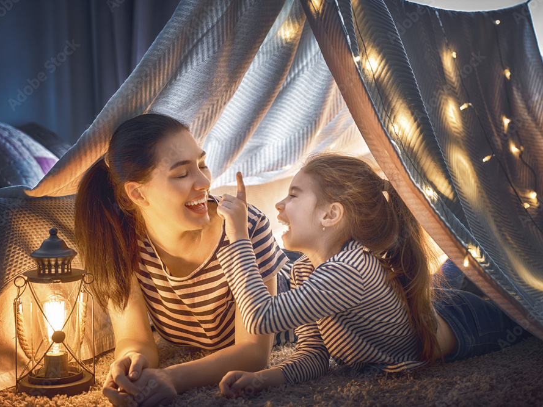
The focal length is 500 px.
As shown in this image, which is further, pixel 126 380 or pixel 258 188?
pixel 258 188

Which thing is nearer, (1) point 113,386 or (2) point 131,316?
(1) point 113,386

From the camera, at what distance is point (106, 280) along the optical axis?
49.8 inches

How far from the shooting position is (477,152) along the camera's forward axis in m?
1.63

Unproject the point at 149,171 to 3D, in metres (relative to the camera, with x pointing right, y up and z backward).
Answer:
(-0.29, 0.07, -1.17)

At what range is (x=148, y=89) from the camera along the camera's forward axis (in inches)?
48.2

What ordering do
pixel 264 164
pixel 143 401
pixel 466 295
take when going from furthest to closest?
pixel 264 164 > pixel 466 295 > pixel 143 401

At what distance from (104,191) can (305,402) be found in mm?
726

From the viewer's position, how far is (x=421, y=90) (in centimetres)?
147

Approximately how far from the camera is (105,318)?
145cm

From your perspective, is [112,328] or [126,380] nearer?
[126,380]

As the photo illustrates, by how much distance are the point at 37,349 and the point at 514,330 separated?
1.25 m

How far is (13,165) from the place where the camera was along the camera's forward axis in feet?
6.69

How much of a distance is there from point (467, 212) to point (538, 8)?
1.43 m

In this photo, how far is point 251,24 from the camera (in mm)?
1241

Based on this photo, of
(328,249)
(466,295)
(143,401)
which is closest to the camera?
(143,401)

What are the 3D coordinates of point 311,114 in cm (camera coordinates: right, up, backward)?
(15, 34, -189)

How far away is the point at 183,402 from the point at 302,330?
0.37 m

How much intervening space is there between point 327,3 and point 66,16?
2.13m

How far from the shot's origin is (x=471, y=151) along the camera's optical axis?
5.17 feet

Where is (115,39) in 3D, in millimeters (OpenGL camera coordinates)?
(-895, 941, -2872)

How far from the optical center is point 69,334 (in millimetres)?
1210

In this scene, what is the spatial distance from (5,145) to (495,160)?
1927mm
